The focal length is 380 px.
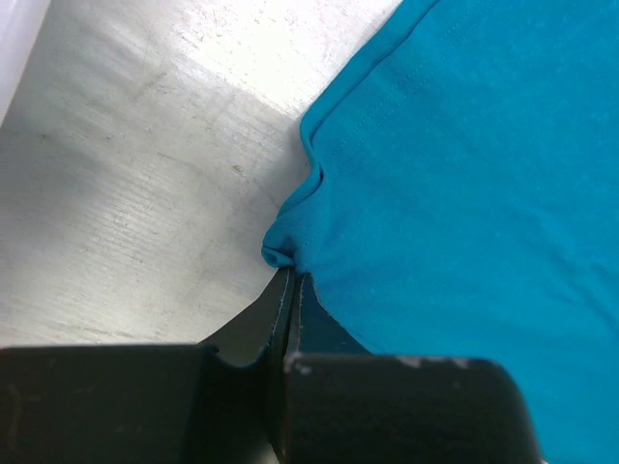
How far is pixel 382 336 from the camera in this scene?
8.86 inches

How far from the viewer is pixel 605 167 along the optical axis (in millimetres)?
228

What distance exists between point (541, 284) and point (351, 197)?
15.2cm

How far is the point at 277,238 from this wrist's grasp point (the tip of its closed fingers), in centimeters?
3.2

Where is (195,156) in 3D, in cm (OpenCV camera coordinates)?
(-4.8, -3.5, 16.3)

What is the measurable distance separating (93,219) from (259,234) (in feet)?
0.24

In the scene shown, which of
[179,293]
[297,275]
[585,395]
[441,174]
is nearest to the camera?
[297,275]

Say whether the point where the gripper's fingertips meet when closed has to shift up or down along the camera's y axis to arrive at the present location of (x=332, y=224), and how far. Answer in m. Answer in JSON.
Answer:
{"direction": "up", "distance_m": 0.023}

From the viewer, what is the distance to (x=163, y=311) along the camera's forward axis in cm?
18.2

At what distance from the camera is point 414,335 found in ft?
0.76

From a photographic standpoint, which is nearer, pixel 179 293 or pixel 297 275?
pixel 297 275

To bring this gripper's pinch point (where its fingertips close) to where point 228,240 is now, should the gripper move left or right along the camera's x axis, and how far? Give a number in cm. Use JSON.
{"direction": "left", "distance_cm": 3.2}

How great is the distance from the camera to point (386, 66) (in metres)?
0.17

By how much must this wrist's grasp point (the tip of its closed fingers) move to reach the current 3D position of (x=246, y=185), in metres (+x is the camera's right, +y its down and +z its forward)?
(-0.023, -0.040, 0.024)

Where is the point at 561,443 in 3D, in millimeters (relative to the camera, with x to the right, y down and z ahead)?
(198, 161, 293)

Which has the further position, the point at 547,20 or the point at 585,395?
the point at 585,395

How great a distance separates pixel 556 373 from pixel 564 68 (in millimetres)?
211

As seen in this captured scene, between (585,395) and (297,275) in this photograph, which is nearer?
(297,275)

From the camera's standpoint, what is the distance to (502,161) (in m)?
0.21

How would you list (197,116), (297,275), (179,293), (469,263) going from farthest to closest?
(469,263) → (179,293) → (197,116) → (297,275)

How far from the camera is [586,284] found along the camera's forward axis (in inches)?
10.05

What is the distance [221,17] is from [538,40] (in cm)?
15.5

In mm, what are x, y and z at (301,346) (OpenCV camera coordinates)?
(-1, 22, 77)

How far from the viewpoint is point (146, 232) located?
0.17 m

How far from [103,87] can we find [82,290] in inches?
3.47

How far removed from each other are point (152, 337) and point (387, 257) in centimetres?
12.8

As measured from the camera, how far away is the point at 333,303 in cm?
20.7
